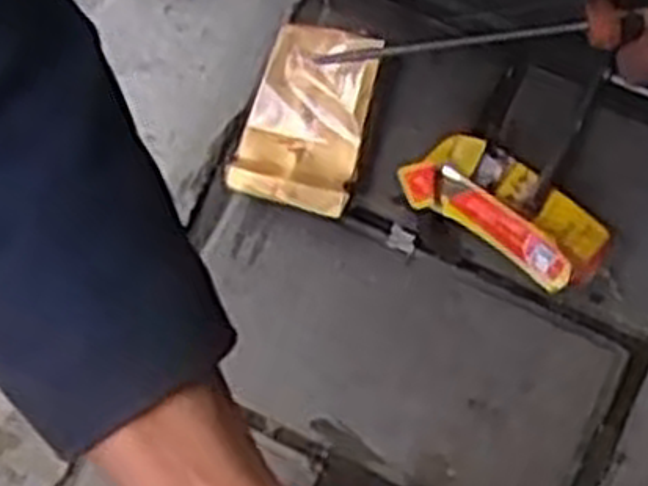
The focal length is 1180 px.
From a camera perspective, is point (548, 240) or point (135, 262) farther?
point (548, 240)

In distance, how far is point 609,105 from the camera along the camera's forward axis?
25.51 inches

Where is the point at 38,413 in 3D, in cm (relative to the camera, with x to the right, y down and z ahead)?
(-8.3, 4.9, 35.9)

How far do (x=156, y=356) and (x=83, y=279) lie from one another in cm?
3.1

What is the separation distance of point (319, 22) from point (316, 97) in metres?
0.058

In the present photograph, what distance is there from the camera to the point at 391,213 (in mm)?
663

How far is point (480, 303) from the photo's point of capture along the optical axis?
64.8 centimetres

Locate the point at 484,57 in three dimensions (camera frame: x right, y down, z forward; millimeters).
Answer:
(92, -107, 673)

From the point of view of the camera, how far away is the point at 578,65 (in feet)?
2.152

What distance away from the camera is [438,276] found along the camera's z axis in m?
0.656

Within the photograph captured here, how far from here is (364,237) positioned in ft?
2.178

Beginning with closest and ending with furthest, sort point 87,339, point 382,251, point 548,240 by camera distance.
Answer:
1. point 87,339
2. point 548,240
3. point 382,251

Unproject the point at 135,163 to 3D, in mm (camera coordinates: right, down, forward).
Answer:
(-60, -25, 383)

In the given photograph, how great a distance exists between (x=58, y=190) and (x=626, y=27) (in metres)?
0.359

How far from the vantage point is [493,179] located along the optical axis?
64.9 centimetres

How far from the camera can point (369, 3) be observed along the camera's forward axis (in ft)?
2.289

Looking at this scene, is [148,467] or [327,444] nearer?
[148,467]

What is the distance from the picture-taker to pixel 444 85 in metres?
0.674

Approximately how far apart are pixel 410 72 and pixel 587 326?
17.5 cm

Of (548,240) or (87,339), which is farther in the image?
(548,240)

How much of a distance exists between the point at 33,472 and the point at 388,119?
0.893 ft

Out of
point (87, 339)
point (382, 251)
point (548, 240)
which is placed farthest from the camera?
point (382, 251)

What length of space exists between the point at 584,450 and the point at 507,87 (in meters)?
0.208
